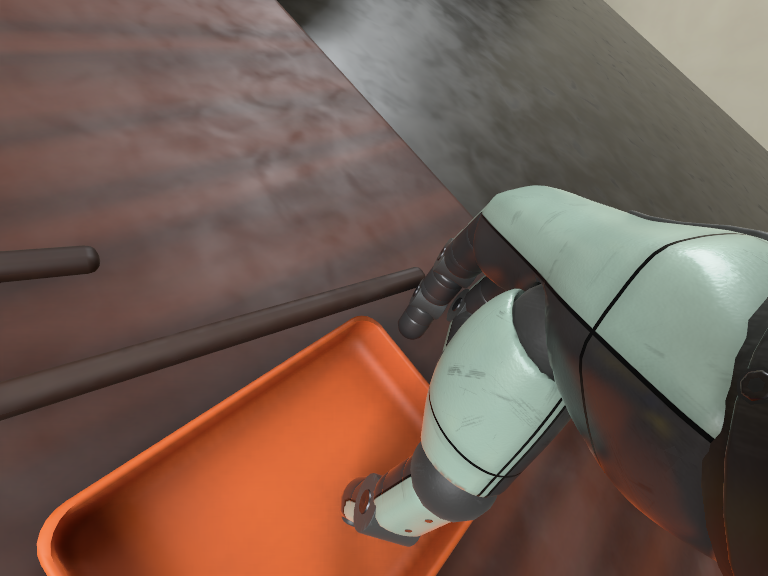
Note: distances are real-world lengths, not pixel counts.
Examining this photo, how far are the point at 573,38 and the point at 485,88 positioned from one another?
0.443 meters

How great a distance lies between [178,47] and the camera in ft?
0.862

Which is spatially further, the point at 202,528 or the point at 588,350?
the point at 202,528

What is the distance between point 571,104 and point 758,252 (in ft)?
2.076

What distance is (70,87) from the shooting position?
212mm

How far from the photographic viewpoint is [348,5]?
456 millimetres

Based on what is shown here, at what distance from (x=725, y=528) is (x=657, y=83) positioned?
3.674 ft

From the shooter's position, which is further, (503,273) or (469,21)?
(469,21)

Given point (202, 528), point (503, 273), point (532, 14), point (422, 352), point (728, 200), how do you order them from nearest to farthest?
point (503, 273), point (202, 528), point (422, 352), point (728, 200), point (532, 14)

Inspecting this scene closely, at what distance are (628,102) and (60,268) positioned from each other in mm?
850

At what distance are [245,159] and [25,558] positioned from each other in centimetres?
18.8

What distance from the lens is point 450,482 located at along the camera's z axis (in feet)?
0.332

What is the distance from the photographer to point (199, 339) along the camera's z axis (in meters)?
0.143

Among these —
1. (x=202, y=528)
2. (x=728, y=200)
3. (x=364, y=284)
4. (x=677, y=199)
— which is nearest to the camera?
(x=202, y=528)

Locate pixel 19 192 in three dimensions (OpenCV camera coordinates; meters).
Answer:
(-0.146, -0.038, 0.174)

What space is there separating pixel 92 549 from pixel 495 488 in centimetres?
11.7

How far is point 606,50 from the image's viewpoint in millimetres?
868

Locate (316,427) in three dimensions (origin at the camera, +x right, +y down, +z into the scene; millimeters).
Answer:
(-27, 56, 174)

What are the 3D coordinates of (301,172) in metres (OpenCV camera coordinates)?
(-0.048, -0.067, 0.253)

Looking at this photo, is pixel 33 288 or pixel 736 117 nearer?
pixel 33 288

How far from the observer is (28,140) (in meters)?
0.188

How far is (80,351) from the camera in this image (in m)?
0.154

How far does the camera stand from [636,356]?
6.0 centimetres
